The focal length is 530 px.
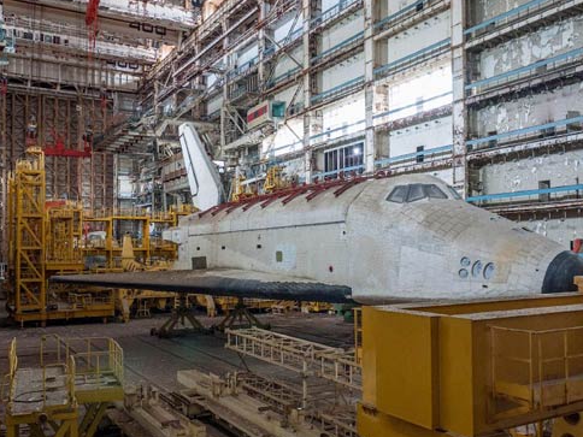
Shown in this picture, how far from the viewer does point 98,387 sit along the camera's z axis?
22.0ft

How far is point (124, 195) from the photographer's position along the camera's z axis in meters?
48.9

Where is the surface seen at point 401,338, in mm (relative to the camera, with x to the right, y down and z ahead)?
(721, 793, 3481)

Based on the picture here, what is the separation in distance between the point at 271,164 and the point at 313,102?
4.89 metres

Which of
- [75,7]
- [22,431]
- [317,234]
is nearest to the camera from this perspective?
[22,431]

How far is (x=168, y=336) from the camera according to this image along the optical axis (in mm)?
16829

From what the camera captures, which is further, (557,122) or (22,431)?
(557,122)

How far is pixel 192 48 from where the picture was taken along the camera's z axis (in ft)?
127

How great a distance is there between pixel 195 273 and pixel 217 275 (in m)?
1.22

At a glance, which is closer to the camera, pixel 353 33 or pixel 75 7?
pixel 353 33

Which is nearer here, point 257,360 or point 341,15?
point 257,360

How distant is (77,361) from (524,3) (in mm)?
16972

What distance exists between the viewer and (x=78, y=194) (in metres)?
46.0

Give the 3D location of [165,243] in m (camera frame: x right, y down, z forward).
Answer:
(-6.09, 1.22, 25.18)

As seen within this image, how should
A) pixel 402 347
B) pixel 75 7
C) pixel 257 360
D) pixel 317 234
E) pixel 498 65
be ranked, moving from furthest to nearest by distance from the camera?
1. pixel 75 7
2. pixel 498 65
3. pixel 257 360
4. pixel 317 234
5. pixel 402 347

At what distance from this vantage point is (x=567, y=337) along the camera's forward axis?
4.34 meters

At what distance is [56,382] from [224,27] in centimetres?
3048

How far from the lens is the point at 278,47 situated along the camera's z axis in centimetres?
2823

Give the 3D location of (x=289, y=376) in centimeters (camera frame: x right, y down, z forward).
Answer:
(-5, 351, 1167)

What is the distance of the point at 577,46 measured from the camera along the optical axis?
15243 millimetres

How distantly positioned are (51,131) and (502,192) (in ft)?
131

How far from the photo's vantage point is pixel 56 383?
22.8 ft

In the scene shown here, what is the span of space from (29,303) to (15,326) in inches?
40.2
